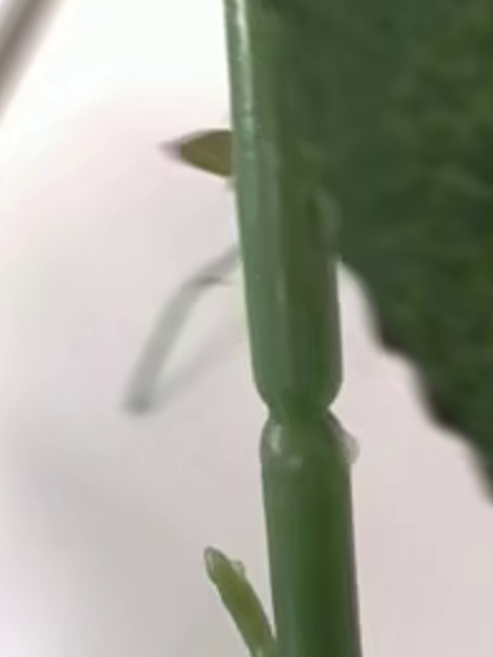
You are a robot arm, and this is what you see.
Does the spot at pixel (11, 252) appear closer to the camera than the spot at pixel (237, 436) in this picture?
no

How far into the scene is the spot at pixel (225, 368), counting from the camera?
563 mm

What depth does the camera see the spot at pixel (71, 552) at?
607 mm

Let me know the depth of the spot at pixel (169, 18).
674 mm

